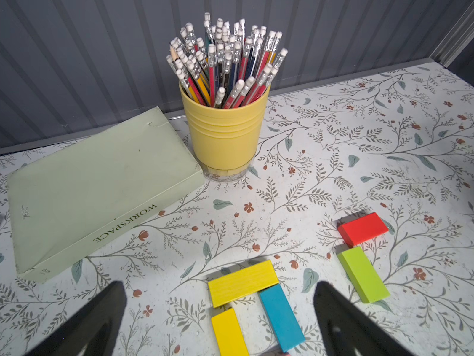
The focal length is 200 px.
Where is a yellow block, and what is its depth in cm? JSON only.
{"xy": [251, 279], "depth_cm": 26.2}
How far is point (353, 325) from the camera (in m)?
0.068
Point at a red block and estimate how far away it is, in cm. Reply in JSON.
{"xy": [363, 229], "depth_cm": 28.9}
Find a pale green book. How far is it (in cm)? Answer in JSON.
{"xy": [85, 193], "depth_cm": 30.5}
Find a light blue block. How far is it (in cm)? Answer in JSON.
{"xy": [290, 336], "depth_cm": 23.0}
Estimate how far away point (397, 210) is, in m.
0.318
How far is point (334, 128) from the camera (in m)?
0.414
